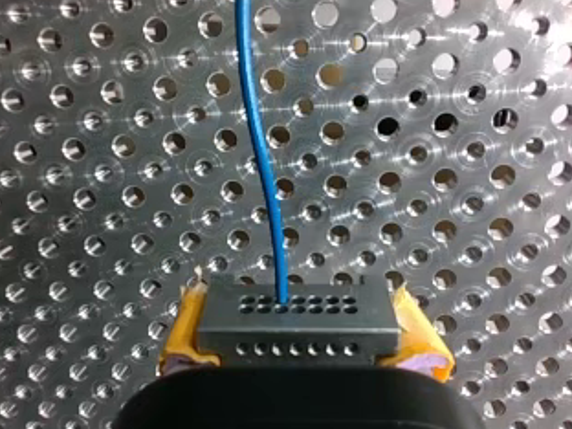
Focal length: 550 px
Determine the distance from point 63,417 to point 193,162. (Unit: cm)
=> about 14.1 cm
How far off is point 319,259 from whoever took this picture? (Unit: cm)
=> about 22.2 cm
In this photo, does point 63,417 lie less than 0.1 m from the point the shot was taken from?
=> nope
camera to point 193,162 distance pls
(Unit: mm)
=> about 212 mm
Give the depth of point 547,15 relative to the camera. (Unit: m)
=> about 0.183 m
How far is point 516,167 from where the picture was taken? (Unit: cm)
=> about 19.9 cm
